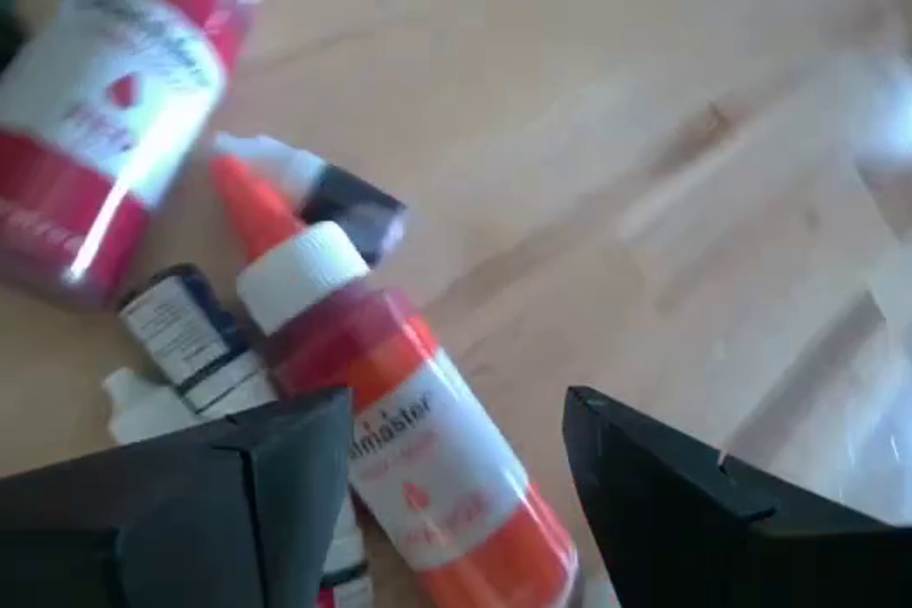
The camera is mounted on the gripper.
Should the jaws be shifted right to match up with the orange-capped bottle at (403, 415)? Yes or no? No
